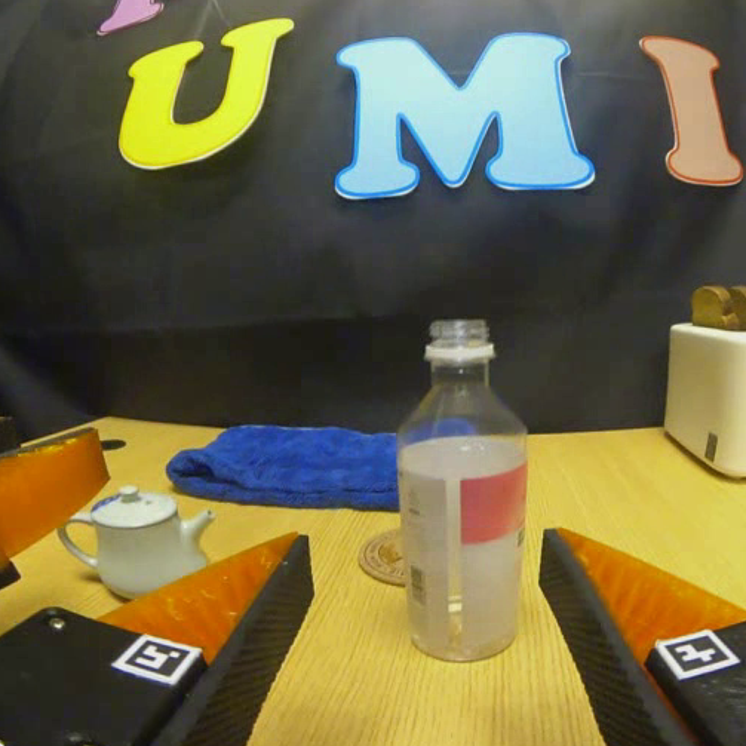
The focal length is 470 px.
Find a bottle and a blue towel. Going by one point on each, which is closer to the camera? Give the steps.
Bottle: at (461, 432), depth ≈ 18.6 cm
Blue towel: at (264, 464), depth ≈ 43.8 cm
Compare the depths: 18.6 < 43.8
Closer: bottle
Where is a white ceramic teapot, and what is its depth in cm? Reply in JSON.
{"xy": [146, 558], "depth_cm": 21.9}
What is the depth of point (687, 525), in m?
0.313
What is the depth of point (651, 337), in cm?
57.3
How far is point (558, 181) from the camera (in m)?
0.552
